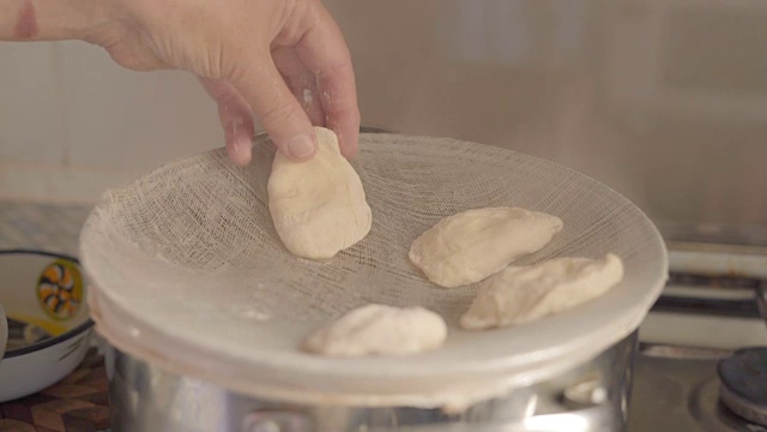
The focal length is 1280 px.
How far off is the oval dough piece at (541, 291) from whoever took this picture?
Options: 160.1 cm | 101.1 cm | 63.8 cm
63.8 cm
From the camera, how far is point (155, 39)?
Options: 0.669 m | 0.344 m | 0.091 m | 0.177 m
0.669 m
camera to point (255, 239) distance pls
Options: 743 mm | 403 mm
743 mm
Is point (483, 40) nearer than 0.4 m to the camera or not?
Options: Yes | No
No
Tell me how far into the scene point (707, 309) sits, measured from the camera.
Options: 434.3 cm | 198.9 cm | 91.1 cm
91.1 cm
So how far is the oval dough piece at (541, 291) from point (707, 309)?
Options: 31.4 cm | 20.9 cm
31.4 cm
